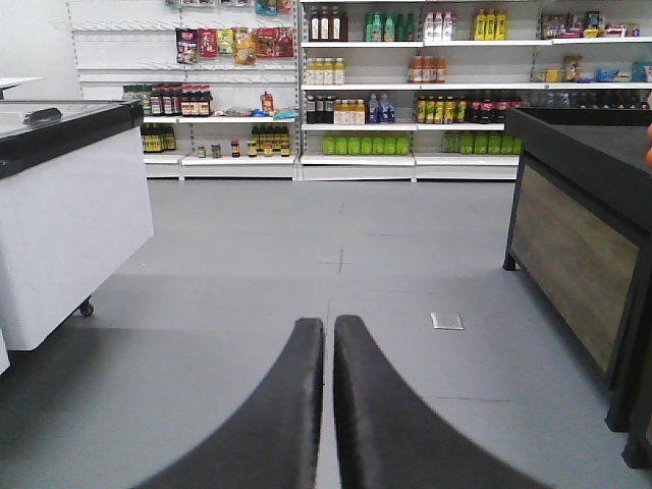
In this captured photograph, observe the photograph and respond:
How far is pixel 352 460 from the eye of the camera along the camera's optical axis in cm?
8.1

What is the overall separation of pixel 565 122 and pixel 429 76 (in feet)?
5.895

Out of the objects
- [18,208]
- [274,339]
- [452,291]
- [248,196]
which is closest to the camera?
[18,208]

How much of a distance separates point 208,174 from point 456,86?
199.7cm

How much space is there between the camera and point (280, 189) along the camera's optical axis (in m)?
3.701

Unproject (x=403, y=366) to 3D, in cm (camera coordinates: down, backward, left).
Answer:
(46.4, -169.1, -27.1)

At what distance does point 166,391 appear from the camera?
5.182 ft

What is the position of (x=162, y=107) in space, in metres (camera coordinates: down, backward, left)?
(-0.933, -3.914, 1.239)

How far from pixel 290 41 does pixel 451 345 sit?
9.563ft

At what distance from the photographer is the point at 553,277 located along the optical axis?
183.8 cm

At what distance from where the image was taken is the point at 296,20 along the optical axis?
3.880 meters

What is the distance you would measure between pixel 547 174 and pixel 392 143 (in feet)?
7.126

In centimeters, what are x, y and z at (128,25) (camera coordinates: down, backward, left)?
(-157.2, -394.8, 150.5)

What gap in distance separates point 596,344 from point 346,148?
2.731 m

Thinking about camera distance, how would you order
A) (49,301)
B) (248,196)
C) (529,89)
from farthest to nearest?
(529,89), (248,196), (49,301)

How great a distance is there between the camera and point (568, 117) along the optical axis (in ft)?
7.074

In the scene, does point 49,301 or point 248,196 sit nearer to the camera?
point 49,301

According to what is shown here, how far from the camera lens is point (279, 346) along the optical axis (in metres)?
1.795

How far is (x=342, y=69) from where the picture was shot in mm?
3723

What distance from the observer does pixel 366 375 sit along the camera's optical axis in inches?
3.52

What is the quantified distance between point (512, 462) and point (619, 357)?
0.407m

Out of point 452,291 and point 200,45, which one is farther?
point 200,45

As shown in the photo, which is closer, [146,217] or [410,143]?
[146,217]
